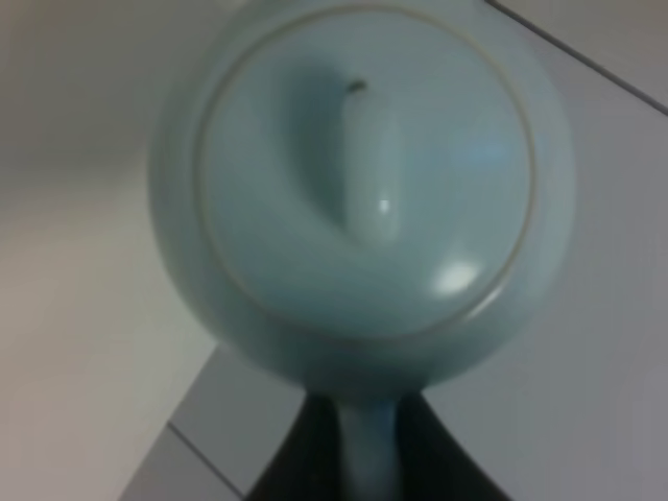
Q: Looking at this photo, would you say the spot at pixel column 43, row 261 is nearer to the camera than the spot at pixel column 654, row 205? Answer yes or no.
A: Yes
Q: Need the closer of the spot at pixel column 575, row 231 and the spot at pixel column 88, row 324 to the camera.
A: The spot at pixel column 88, row 324 is in front.
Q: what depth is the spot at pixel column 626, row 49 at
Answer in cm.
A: The spot at pixel column 626, row 49 sits about 38.5 cm away.
